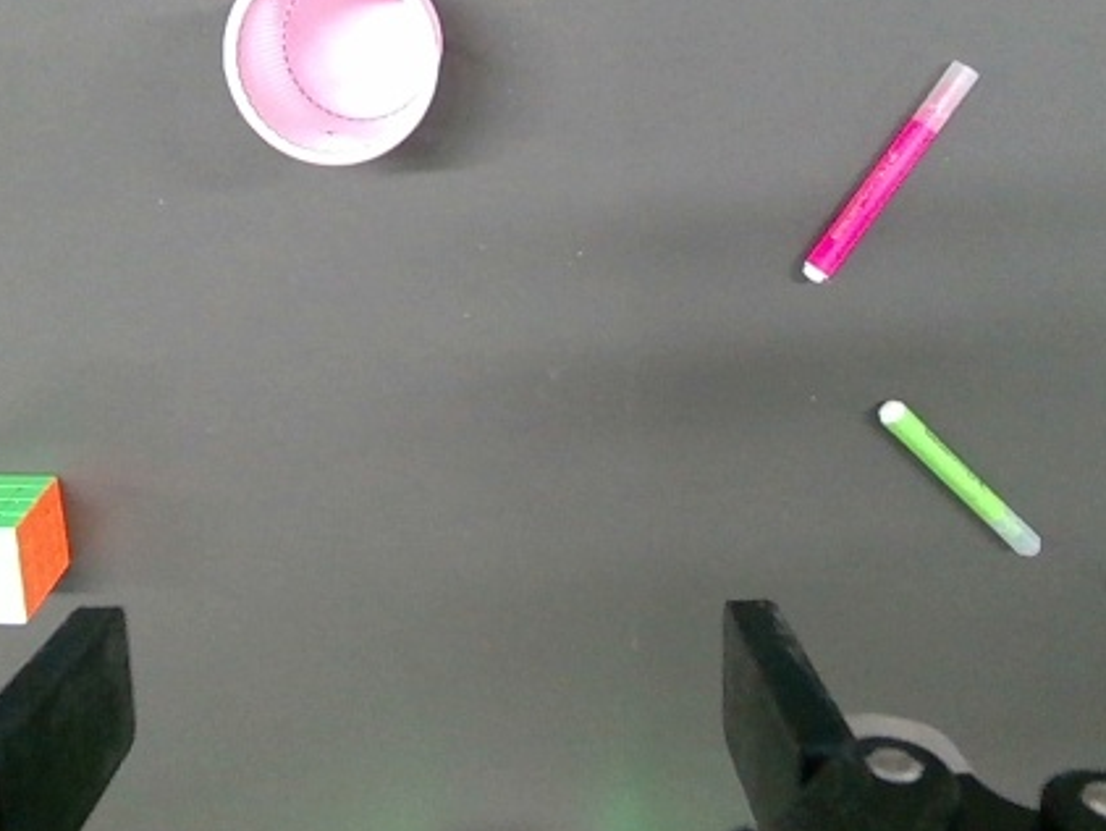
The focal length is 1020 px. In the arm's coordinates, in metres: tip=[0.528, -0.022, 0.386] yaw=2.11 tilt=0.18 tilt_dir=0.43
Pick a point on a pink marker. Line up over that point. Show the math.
Pink marker: pixel (910, 145)
Going straight down, the gripper lands at: (489, 209)
Gap right in the image ~ 0.219 m
Gap up in the image ~ 0.032 m
Image right, in the arm's axes = (cos(yaw), sin(yaw)) = (cos(2.11), sin(2.11)) = (-0.513, 0.858)
Image up, in the arm's axes = (-sin(yaw), cos(yaw)) = (-0.858, -0.513)
Move = gap right * image right + gap up * image up = 0.219 * (-0.513, 0.858) + 0.032 * (-0.858, -0.513) = (-0.140, 0.171) m
New position = tip + move = (0.528, -0.022) + (-0.140, 0.171) = (0.388, 0.149) m
Length of the move = sqrt((-0.140)**2 + 0.171**2) = 0.221 m
Lined up before the move (within 0.02 m)? 0.221 >= 0.02, so no
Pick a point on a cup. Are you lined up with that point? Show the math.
Cup: pixel (334, 38)
Going straight down, the gripper lands at: (489, 209)
Gap right in the image ~ -0.077 m
Gap up in the image ~ 0.091 m
Image right, in the arm's axes = (cos(yaw), sin(yaw)) = (cos(2.11), sin(2.11)) = (-0.513, 0.858)
Image up, in the arm's axes = (-sin(yaw), cos(yaw)) = (-0.858, -0.513)
Move = gap right * image right + gap up * image up = -0.077 * (-0.513, 0.858) + 0.091 * (-0.858, -0.513) = (-0.039, -0.113) m
New position = tip + move = (0.528, -0.022) + (-0.039, -0.113) = (0.489, -0.135) m
Length of the move = sqrt((-0.039)**2 + (-0.113)**2) = 0.120 m
Lined up (within 0.02 m)? 0.120 >= 0.02, so no
